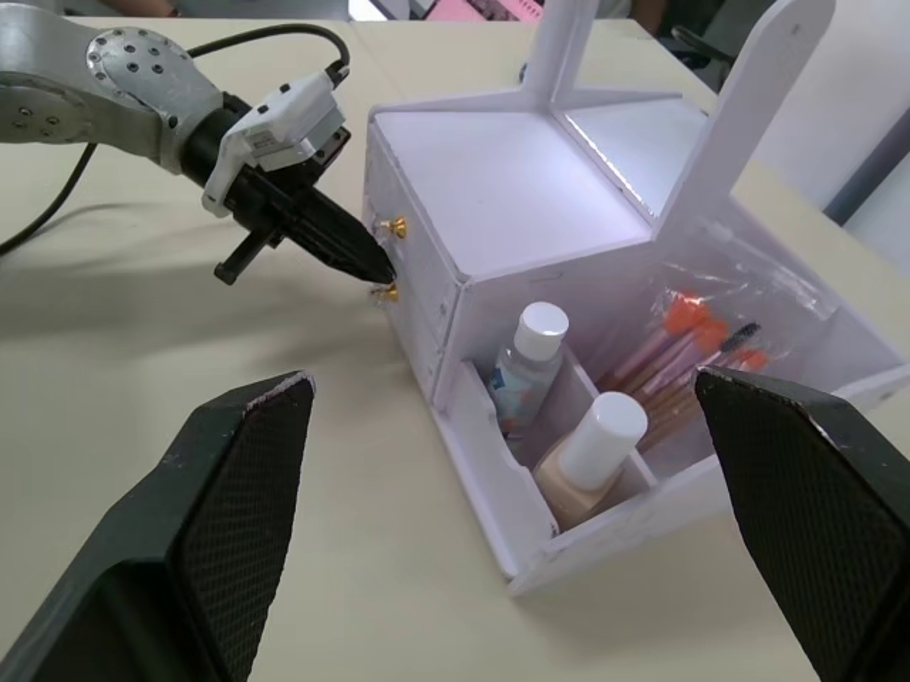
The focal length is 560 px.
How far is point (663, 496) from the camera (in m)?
0.24
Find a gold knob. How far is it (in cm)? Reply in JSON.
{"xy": [395, 226], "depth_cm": 32.3}
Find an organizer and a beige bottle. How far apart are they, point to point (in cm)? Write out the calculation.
Organizer: at (550, 191), depth ≈ 32.6 cm
Beige bottle: at (579, 469), depth ≈ 24.6 cm
Gap in the image plane ≈ 14.3 cm
Depth gap = 32.6 - 24.6 = 8.0 cm
Total distance = √(gap in the image plane² + depth gap²) = √(14.3² + 8.0²) = 16.4 cm
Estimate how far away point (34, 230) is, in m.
0.39
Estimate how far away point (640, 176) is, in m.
0.34
